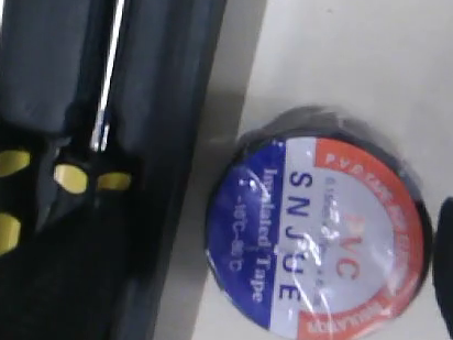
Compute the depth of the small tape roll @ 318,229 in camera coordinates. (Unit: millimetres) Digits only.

117

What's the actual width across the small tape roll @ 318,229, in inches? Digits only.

1.9

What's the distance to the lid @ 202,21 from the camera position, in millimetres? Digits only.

107

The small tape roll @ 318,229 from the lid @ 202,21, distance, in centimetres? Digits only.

5.0

